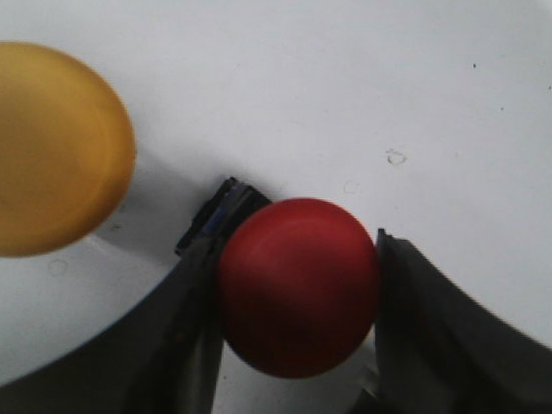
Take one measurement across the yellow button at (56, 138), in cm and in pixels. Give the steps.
Physical size ≈ 3.6 cm
Edge pixels: (56, 51), (56, 248)
Apparent size = 248 - 51 = 197 px
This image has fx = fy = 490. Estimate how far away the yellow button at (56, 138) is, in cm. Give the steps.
Distance = focal length · physical size / apparent size = 490 · 3.6 / 197 = 9.0 cm
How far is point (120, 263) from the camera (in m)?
0.16
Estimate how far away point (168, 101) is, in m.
0.17
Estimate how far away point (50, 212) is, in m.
0.09
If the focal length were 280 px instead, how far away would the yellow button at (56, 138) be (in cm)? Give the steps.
Distance = focal length · physical size / apparent size = 280 · 3.6 / 197 = 5.1 cm
